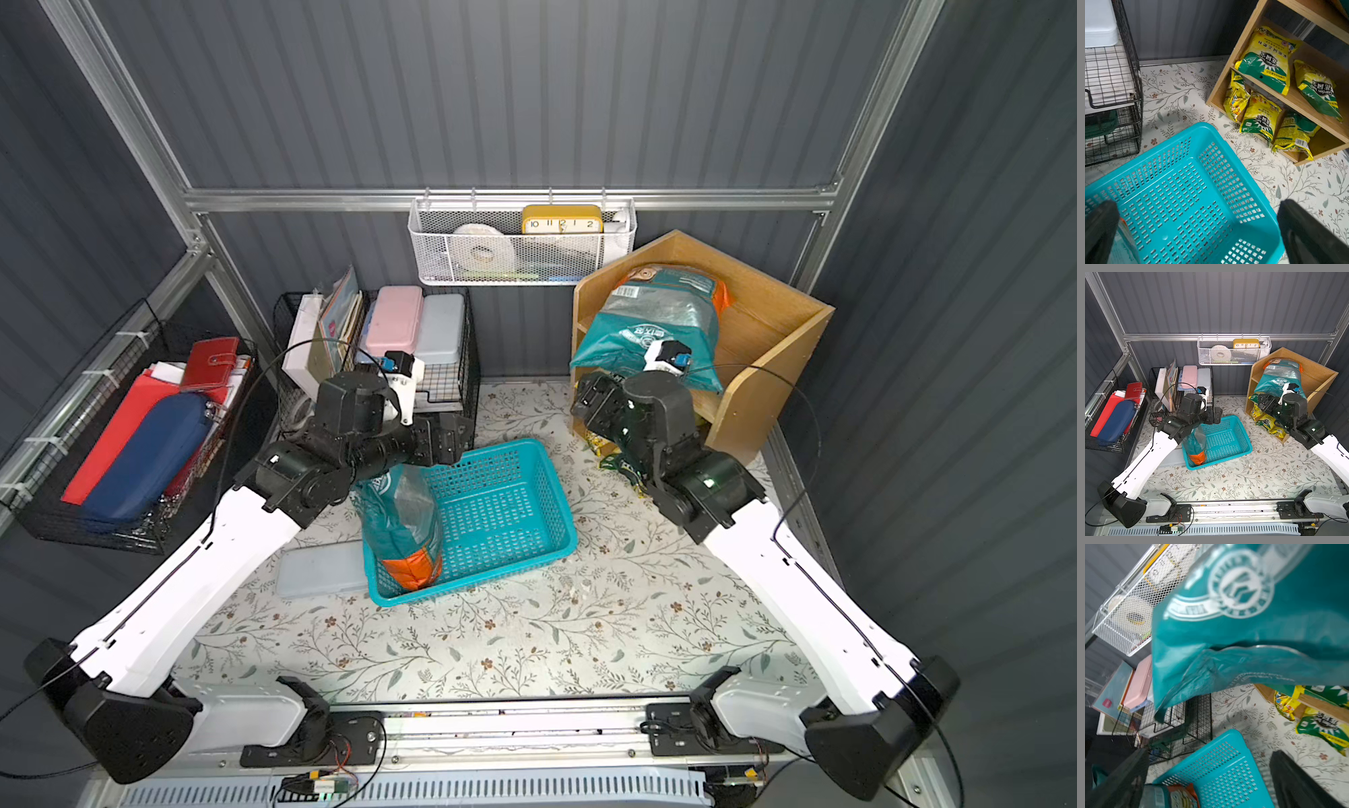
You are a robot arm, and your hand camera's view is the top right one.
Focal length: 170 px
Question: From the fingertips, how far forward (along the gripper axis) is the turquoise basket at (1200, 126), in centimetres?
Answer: 25.1 centimetres

